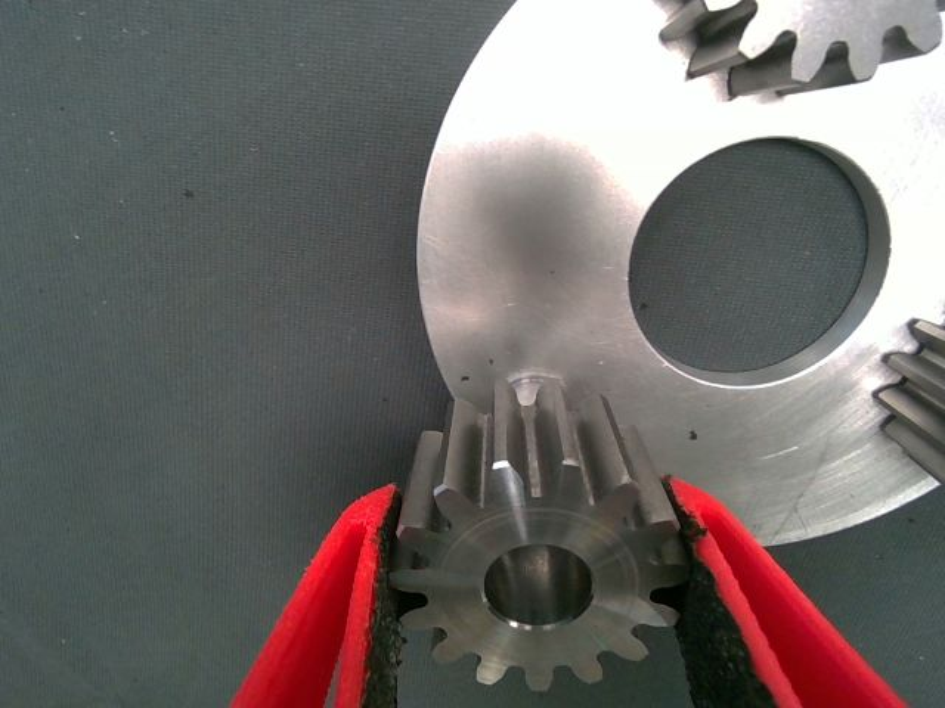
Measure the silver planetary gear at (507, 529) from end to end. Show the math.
True size ≈ 4.0 cm
Edge pixels: (401, 515), (683, 553)
Apparent size = √((683 - 401)² + (553 - 515)²) = 285 px
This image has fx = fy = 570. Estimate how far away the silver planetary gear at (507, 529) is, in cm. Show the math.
Distance = focal length · true size / apparent size = 570 · 4.0 / 285 = 8.0 cm
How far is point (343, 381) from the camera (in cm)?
13.6
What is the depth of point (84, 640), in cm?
17.6
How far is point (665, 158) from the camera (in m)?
0.107
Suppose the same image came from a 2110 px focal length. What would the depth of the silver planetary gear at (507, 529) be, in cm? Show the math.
Distance = focal length · true size / apparent size = 2110 · 4.0 / 285 = 29.6 cm
